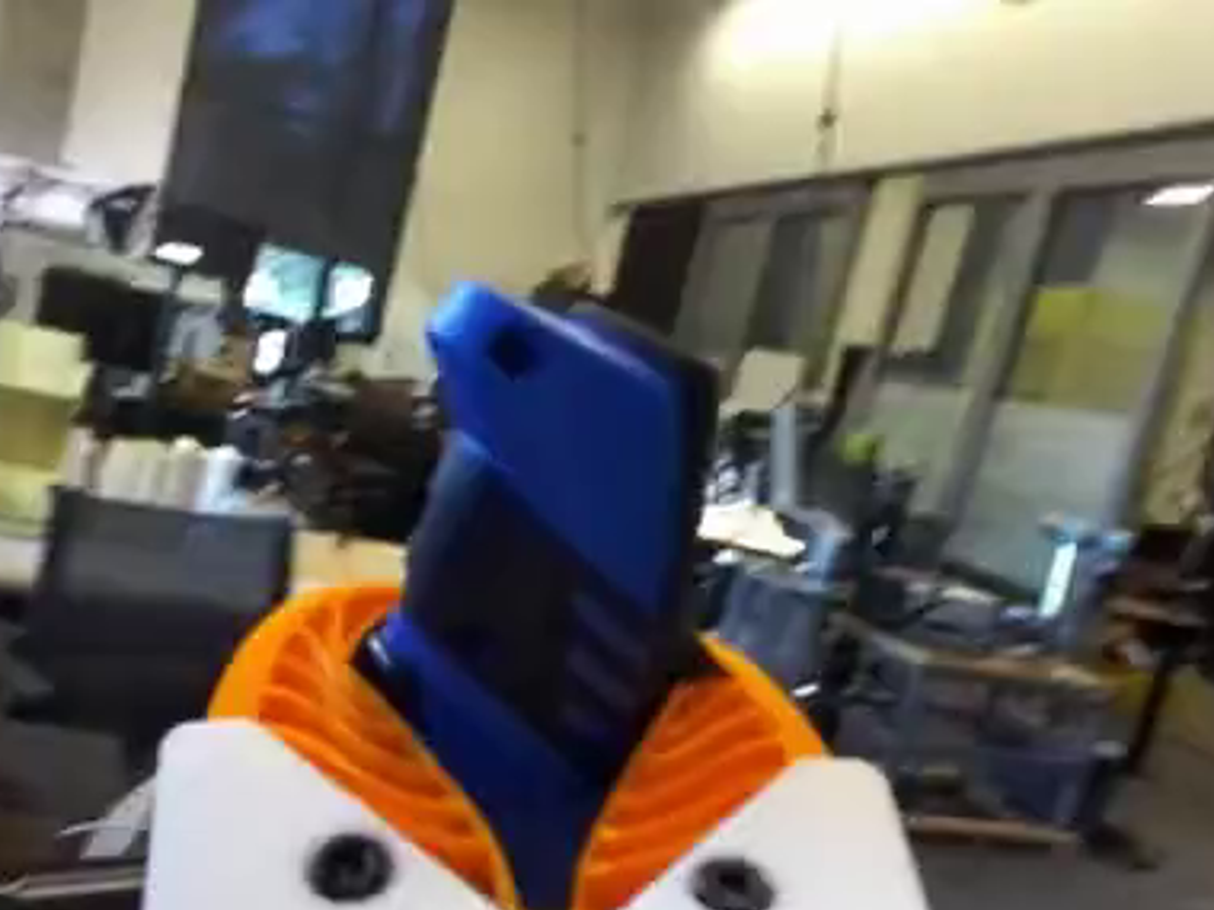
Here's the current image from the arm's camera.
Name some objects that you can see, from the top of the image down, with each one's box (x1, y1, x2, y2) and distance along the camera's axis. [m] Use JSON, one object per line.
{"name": "computer monitor", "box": [153, 201, 262, 287], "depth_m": 4.781}
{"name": "computer monitor", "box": [243, 243, 380, 338], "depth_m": 5.043}
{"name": "computer monitor", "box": [35, 268, 169, 374], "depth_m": 3.829}
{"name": "black office chair", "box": [16, 492, 294, 760], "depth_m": 2.067}

